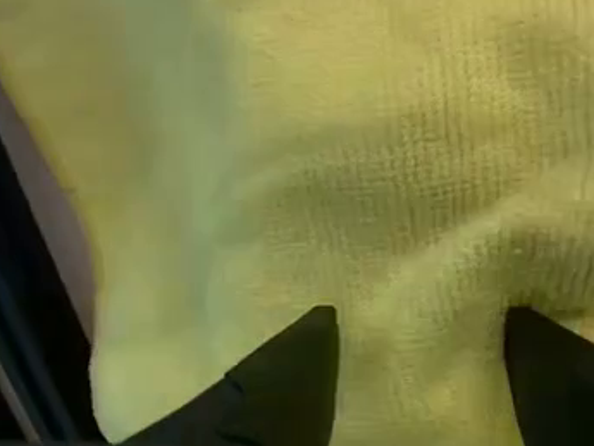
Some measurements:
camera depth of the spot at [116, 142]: 18 cm
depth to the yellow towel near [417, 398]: 12 cm
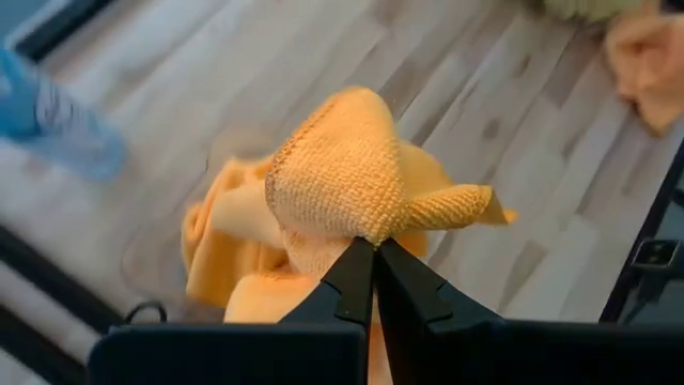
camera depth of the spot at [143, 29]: 42 cm
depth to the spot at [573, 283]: 45 cm
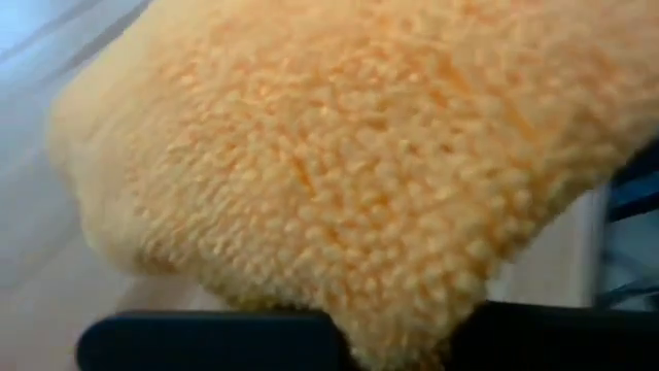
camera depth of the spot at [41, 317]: 24 cm
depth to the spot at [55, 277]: 25 cm
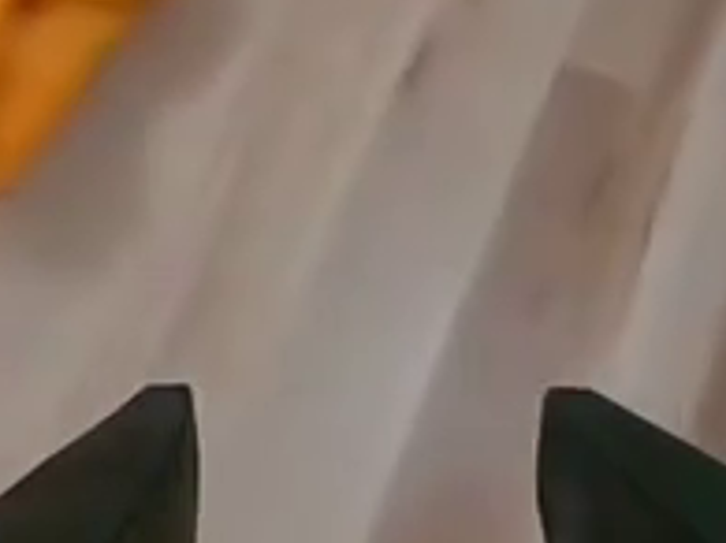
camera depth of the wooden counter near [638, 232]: 37 cm
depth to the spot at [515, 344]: 35 cm
